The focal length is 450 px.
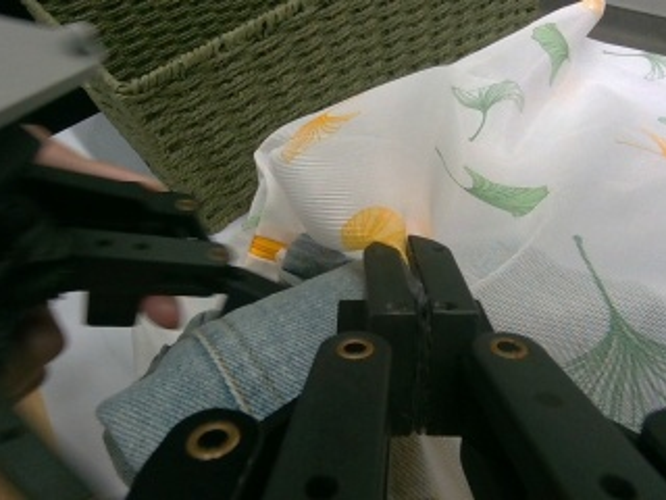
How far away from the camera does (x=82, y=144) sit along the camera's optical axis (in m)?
0.446

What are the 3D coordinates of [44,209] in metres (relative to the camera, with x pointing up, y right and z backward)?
(0.012, -0.085, -0.141)

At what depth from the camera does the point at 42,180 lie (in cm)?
13.8

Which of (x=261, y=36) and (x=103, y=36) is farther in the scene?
(x=103, y=36)

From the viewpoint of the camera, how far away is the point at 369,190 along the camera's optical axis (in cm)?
15.9

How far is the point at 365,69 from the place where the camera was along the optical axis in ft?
1.090

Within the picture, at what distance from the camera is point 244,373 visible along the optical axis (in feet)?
0.314

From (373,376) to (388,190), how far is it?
0.106 m

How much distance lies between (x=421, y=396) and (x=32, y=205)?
11.5 cm

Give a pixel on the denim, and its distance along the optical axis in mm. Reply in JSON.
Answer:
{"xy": [259, 344], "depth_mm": 98}

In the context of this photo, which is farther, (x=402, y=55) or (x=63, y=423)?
(x=402, y=55)

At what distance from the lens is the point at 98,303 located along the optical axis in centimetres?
14.8

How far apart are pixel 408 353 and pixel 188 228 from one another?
107 mm

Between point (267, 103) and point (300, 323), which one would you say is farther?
point (267, 103)

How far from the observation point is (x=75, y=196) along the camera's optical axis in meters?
0.142

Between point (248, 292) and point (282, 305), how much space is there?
0.034m

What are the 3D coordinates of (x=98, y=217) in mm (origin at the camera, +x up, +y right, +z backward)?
(10, -74, -148)

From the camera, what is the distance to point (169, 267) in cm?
14.3
